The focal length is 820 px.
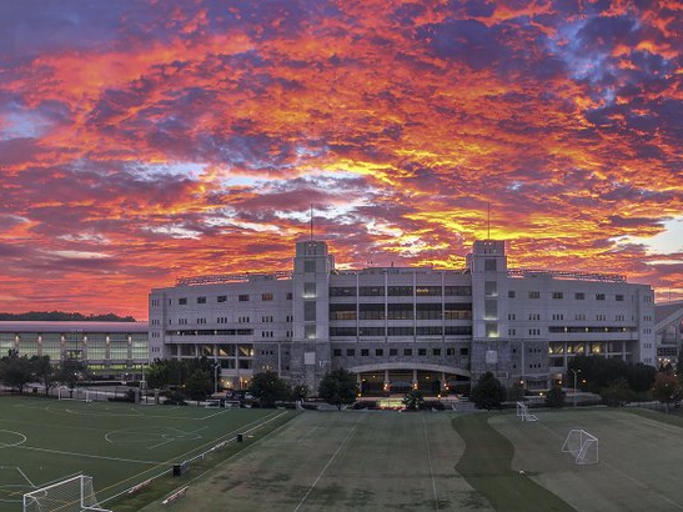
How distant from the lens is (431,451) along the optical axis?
69.7 meters

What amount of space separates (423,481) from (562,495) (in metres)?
9.51

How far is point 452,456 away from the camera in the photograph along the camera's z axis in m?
66.8

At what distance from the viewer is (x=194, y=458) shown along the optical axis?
209 ft

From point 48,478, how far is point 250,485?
13.9 m

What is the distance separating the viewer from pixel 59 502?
1799 inches

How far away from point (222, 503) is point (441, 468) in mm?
19321

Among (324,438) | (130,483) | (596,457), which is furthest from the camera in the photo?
(324,438)

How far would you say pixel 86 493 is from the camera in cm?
4745

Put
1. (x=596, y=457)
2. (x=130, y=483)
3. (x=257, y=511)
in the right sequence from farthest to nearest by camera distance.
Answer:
(x=596, y=457)
(x=130, y=483)
(x=257, y=511)

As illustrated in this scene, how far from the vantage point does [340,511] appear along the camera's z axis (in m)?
45.4

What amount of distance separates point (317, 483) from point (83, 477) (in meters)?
15.4

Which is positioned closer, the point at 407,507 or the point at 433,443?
the point at 407,507

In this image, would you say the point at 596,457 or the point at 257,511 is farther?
the point at 596,457

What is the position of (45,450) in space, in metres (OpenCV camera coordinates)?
(-24.52, 16.16, 68.56)

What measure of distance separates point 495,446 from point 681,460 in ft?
52.6

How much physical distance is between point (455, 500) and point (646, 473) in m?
16.6

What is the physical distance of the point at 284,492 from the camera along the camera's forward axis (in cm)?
5084

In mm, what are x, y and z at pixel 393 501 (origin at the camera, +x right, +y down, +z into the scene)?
(3107, 14482, 48285)

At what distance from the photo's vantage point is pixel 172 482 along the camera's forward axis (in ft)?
175

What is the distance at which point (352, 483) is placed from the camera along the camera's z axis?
177 ft

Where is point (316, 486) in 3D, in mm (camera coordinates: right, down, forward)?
(-1590, 14901, 52995)

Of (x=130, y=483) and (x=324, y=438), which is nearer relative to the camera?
(x=130, y=483)
